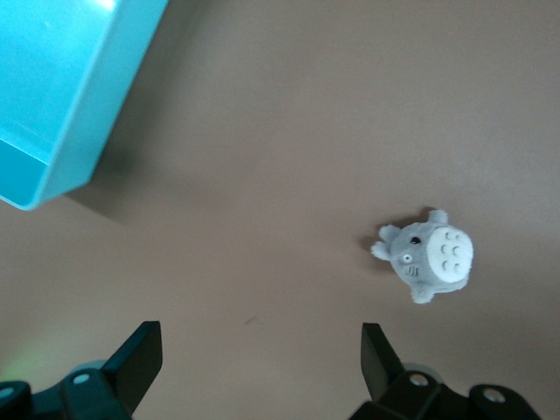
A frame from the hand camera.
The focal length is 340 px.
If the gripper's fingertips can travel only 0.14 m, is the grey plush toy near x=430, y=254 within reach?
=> No.
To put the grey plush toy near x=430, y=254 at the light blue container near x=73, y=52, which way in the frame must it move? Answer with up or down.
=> up
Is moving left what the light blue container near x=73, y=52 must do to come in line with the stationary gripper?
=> No.
